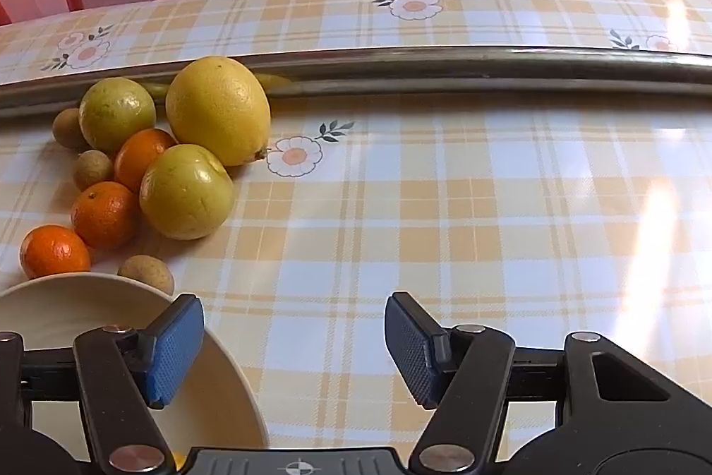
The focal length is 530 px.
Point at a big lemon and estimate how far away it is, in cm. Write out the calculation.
Position in the image: (216, 106)
Edge pixels: (172, 82), (269, 133)
Size in pixels = sqrt((269 - 172)^2 + (133 - 82)^2) = 110 px
True size: about 5.9 cm
Depth = focal length * true size / size in pixels = 530 * 5.9 / 110 = 28.4 cm
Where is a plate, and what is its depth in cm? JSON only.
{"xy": [212, 409], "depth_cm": 19.9}
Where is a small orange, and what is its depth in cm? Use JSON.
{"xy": [52, 249], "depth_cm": 24.1}
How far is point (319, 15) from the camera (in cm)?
38.5
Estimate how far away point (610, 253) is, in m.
0.218
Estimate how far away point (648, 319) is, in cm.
19.3
